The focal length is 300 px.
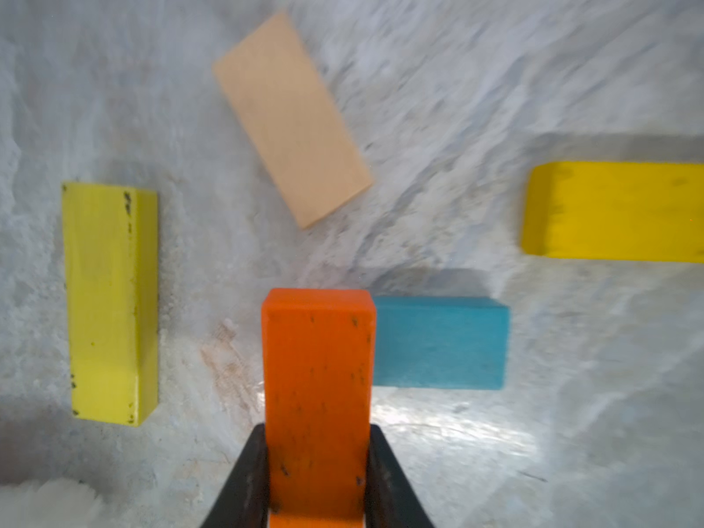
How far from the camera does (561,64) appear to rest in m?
0.113

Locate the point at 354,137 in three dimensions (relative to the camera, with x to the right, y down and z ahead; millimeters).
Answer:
(0, -44, 112)

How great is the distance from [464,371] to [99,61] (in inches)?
6.87

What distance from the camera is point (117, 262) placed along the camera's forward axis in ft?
0.327

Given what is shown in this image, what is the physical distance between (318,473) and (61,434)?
136 millimetres

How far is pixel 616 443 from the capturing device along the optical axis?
0.136 metres

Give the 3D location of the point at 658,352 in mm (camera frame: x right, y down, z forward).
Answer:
(119, 33, 131)

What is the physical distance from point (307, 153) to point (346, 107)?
2.6 cm

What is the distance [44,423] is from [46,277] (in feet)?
0.220

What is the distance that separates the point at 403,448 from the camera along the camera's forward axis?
0.132m

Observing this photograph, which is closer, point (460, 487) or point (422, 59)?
point (422, 59)

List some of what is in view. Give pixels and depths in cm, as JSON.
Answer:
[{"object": "teal brick", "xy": [438, 343], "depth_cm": 11.0}, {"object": "lemon-yellow brick", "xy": [110, 302], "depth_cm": 10.2}, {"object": "bare-wood brick", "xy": [292, 119], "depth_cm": 9.7}]

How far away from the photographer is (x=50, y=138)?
10.5 cm

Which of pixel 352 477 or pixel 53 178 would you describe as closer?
pixel 352 477

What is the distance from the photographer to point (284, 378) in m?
0.075

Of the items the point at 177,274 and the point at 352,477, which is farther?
the point at 177,274

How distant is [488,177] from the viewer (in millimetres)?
117

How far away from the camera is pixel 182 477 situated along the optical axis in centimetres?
12.9
